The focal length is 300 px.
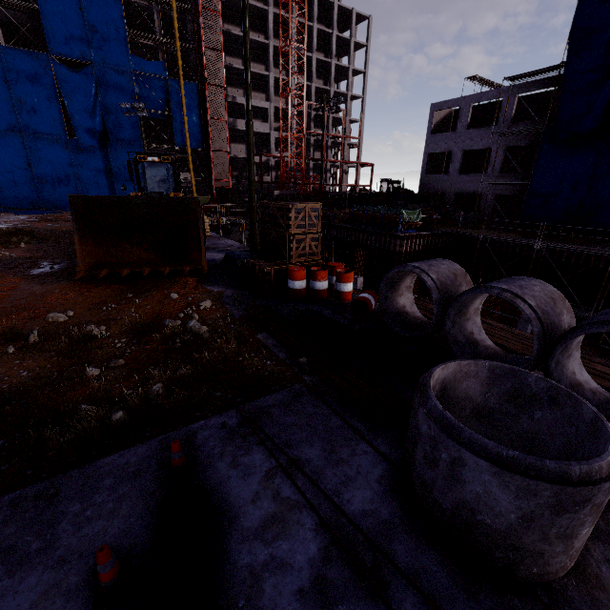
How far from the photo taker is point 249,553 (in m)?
2.83

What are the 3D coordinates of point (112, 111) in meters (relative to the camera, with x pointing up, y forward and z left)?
(23.77, 37.38, 23.53)

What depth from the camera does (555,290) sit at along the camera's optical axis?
536 cm

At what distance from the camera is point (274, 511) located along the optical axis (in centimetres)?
320

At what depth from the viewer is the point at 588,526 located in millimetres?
2492

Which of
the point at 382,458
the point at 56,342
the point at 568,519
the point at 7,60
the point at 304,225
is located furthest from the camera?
the point at 7,60

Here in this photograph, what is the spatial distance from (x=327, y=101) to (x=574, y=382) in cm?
3223

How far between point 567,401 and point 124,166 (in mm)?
48830

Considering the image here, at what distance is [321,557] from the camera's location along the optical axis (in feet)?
9.24

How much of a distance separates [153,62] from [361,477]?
51.1 meters

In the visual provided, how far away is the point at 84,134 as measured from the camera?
36312mm

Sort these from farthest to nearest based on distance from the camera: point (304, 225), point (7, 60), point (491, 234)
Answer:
point (7, 60)
point (491, 234)
point (304, 225)

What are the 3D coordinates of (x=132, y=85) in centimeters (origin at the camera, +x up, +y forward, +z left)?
(2712, 3766, 2124)

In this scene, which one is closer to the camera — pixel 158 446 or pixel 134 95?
pixel 158 446

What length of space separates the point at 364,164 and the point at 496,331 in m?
61.2

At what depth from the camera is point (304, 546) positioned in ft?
9.50

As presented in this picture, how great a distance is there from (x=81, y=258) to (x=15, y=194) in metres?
38.6

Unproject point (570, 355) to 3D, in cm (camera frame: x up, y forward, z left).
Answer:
(-84, 502, -437)

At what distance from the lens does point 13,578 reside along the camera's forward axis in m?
2.62

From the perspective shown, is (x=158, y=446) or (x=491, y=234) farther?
(x=491, y=234)

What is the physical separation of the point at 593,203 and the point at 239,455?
2965 centimetres

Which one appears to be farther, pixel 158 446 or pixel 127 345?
pixel 127 345

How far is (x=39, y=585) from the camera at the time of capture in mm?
2568
